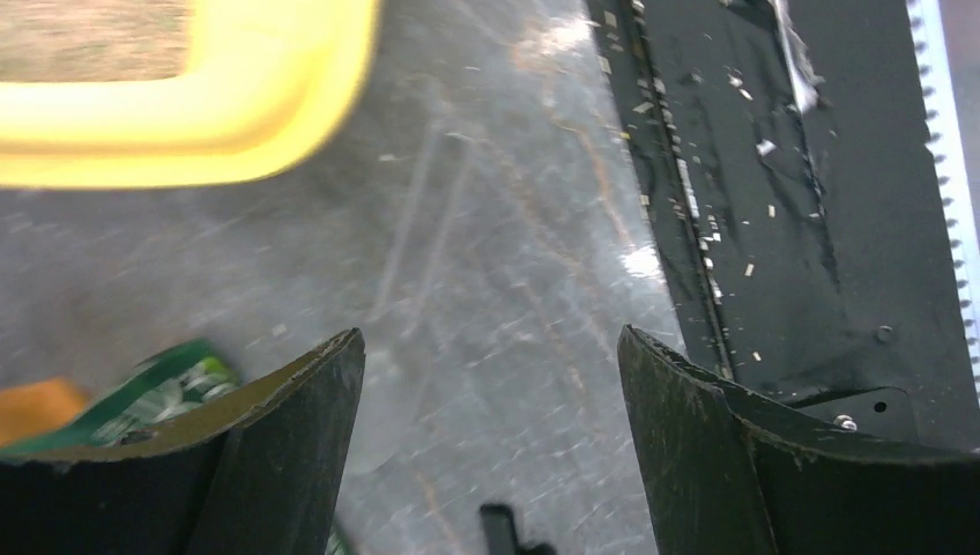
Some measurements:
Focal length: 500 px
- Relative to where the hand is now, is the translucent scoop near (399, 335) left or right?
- Left
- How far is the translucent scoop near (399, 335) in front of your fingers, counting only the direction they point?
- 3.4 inches
